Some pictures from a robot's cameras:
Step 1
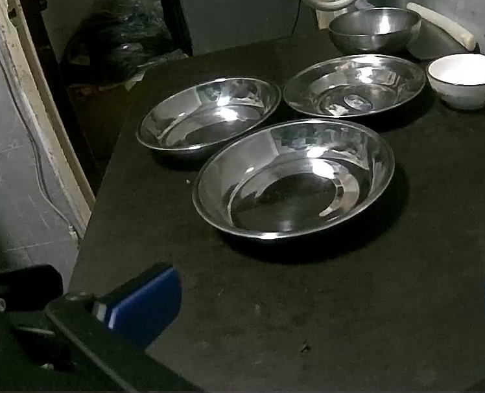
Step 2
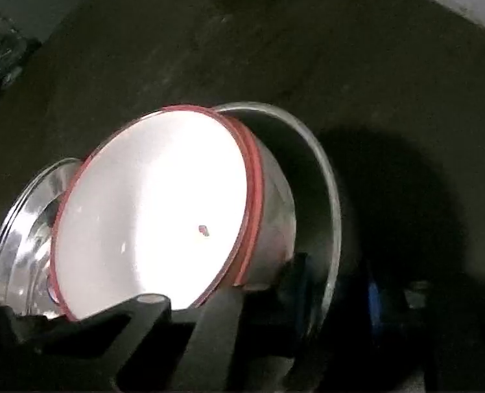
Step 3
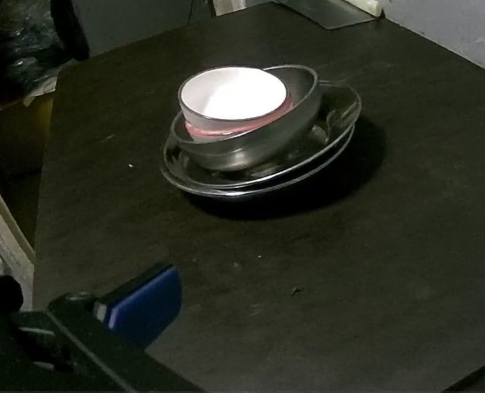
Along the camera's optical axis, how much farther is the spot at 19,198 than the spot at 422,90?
145.1 centimeters
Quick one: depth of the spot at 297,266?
32.2 centimeters
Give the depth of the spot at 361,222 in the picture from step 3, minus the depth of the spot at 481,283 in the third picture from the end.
5.1 centimeters
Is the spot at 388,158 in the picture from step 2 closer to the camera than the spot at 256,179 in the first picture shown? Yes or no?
Yes
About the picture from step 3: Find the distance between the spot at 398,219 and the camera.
33.1 centimeters
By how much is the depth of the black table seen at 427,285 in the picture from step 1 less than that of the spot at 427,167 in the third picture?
6.6 centimeters
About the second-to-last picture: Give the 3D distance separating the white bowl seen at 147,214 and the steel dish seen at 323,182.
7.1 centimeters
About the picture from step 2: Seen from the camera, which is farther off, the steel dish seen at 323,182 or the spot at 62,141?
The spot at 62,141
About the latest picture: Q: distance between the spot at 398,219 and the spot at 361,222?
2.7 centimeters
